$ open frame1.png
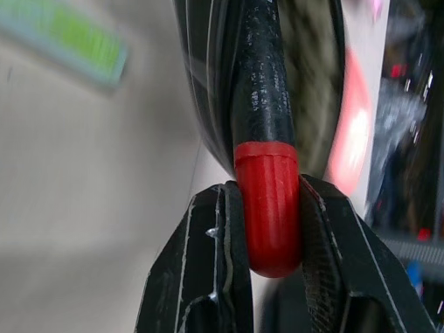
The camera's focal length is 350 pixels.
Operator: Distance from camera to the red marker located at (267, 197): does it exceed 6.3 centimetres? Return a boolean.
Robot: True
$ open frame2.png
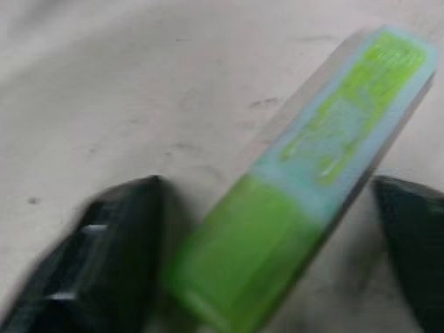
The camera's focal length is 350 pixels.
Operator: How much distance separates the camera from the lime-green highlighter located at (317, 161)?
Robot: 8.9 centimetres
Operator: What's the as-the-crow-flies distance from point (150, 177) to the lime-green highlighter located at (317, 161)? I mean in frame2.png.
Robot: 4.5 centimetres
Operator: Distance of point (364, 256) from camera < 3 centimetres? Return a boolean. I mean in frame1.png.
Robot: False
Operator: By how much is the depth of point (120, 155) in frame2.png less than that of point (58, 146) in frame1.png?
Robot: 6.2 centimetres
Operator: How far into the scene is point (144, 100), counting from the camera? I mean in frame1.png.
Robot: 20.5 centimetres
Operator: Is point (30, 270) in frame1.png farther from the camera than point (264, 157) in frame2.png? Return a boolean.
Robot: True
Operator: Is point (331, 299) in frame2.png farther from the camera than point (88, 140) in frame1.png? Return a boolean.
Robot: False
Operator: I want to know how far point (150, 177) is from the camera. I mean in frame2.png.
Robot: 9.7 centimetres
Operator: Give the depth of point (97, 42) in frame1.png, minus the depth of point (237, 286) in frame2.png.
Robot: 10.1 centimetres
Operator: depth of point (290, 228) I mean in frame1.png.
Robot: 8.4 centimetres
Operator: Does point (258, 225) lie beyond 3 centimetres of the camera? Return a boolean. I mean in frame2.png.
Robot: True
